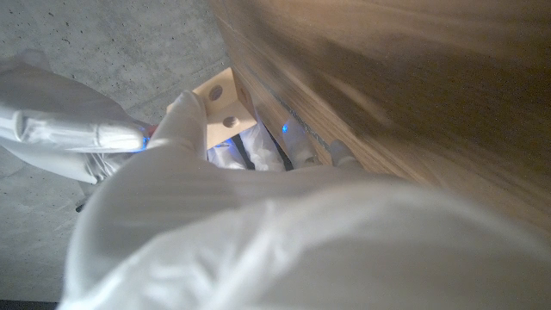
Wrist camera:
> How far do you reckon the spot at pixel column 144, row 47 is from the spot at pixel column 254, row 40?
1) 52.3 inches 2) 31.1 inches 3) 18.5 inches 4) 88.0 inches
3
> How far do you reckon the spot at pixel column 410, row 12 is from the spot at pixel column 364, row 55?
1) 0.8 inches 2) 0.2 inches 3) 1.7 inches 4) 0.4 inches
3
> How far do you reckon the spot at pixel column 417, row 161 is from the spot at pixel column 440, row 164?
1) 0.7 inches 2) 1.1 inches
1
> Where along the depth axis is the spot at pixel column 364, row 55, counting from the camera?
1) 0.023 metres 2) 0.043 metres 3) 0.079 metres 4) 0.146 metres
4
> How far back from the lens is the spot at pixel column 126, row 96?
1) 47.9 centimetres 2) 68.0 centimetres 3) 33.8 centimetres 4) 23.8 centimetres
2
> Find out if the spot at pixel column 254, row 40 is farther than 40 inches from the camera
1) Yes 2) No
2
